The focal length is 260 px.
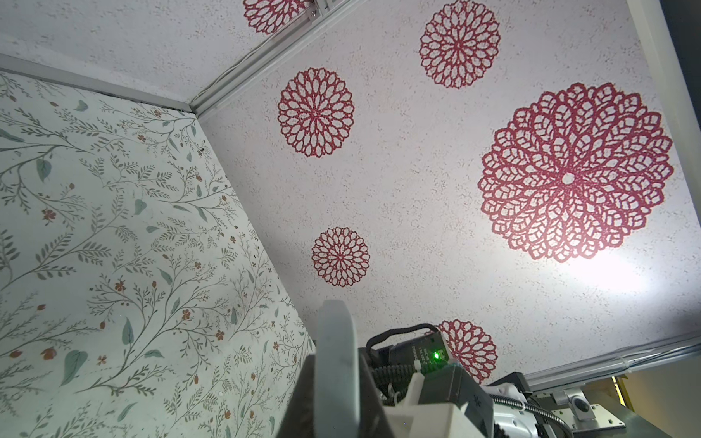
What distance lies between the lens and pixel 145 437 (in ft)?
0.978

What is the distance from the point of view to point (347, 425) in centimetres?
6.1

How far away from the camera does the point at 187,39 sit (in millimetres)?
504

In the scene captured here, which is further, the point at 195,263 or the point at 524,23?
the point at 524,23

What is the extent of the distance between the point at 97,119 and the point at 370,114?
1.759ft

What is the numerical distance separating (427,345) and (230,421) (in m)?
0.345

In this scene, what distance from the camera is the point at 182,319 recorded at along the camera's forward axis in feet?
1.313

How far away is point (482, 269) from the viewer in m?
0.713

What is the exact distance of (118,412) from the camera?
284mm

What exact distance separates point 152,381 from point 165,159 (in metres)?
0.369

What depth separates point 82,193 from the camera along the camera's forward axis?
0.337 meters

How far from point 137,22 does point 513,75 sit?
0.748m

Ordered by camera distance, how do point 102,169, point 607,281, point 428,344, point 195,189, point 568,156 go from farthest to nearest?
point 607,281
point 568,156
point 195,189
point 102,169
point 428,344

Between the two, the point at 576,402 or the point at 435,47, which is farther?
the point at 576,402

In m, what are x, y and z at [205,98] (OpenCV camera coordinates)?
(-0.387, -0.301, 0.678)

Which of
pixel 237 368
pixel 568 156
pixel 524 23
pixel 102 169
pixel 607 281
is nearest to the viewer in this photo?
pixel 102 169

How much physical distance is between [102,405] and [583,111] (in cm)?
95.7

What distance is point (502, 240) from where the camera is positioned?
69.1cm

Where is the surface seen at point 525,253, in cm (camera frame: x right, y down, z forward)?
(44.6, 8.3, 69.1)

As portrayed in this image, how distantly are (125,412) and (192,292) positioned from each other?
0.173 metres

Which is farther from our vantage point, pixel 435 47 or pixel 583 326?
pixel 583 326

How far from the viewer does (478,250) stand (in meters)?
0.703

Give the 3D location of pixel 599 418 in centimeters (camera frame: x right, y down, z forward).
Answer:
(62.8, 47.1, 69.1)
